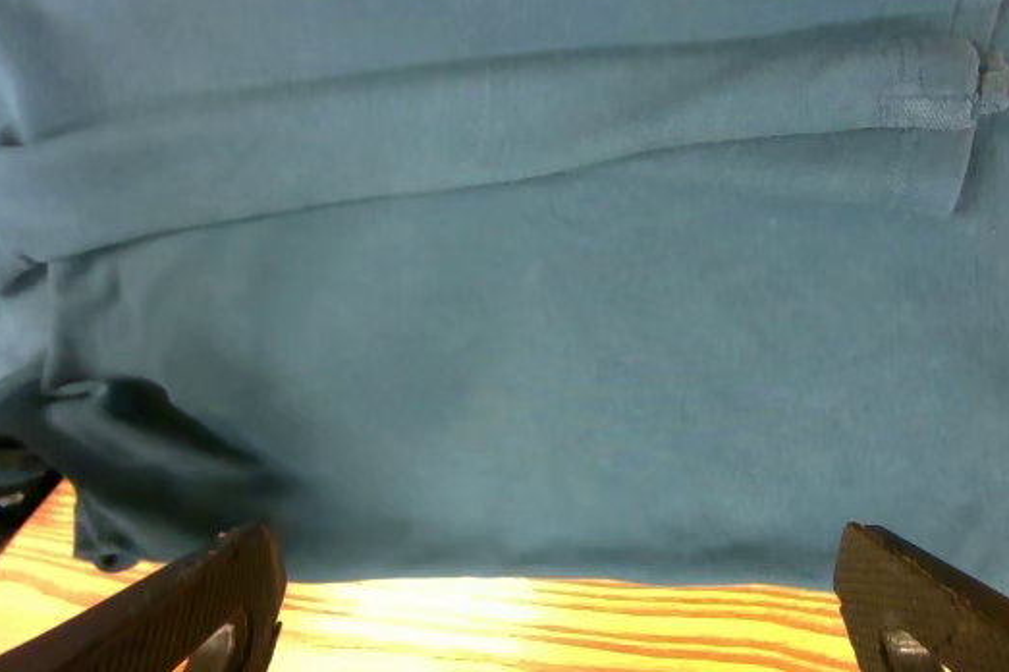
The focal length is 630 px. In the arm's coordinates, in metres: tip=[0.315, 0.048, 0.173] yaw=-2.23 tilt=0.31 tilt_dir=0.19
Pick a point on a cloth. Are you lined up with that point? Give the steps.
Cloth: pixel (543, 284)
Going straight down, the gripper lands at: (675, 310)
Offset right in the image ~ -0.060 m
Offset up in the image ~ 0.008 m
Image right, in the arm's axes = (cos(yaw), sin(yaw)) = (cos(-2.23), sin(-2.23)) = (-0.612, -0.790)
Image up, in the arm's axes = (-sin(yaw), cos(yaw)) = (0.790, -0.612)
Move = offset right * image right + offset up * image up = -0.060 * (-0.612, -0.790) + 0.008 * (0.790, -0.612) = (0.043, 0.043) m
Target = tip + move = (0.315, 0.048) + (0.043, 0.043) = (0.358, 0.091) m
Length of the move = sqrt(0.043**2 + 0.043**2) = 0.061 m
Lined up (within 0.02 m)? 0.061 >= 0.02, so no
